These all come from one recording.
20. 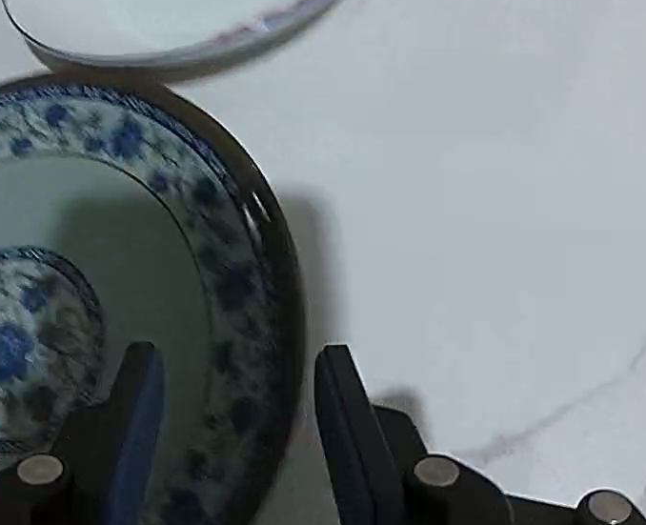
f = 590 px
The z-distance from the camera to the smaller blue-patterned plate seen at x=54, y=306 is 179mm.
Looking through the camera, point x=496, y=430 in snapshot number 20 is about 162mm away.
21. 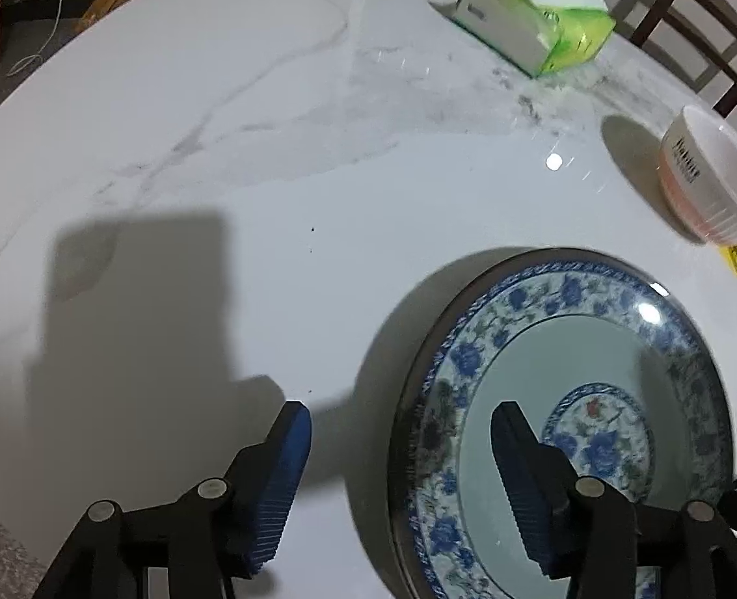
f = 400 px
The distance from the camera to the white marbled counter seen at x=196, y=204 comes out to 172mm.
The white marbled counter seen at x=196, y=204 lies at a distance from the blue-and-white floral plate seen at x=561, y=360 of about 180mm.
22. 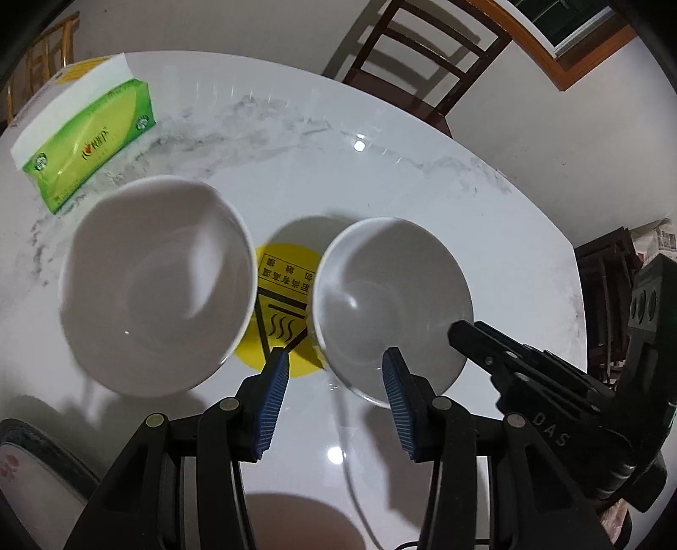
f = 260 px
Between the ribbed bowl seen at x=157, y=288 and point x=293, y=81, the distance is 296mm.
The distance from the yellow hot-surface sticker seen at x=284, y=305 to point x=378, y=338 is 75mm.
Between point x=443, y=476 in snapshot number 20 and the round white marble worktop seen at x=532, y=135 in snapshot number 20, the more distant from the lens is the round white marble worktop seen at x=532, y=135 in snapshot number 20.
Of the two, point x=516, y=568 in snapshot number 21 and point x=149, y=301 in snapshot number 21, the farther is point x=149, y=301 in snapshot number 21.
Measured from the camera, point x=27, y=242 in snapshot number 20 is 186mm away.
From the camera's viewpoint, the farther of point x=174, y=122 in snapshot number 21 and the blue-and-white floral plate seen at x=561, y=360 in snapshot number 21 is point x=174, y=122 in snapshot number 21.
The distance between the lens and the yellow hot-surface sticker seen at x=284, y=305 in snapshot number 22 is 181mm.
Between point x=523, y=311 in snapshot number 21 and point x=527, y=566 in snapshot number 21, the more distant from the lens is point x=523, y=311 in snapshot number 21.
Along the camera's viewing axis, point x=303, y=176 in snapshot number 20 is 193mm out.
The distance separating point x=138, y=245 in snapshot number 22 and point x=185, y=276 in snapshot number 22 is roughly 40mm.
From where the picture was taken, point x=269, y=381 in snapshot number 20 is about 153mm away.
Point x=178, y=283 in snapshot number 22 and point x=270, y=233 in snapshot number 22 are 78mm apart.
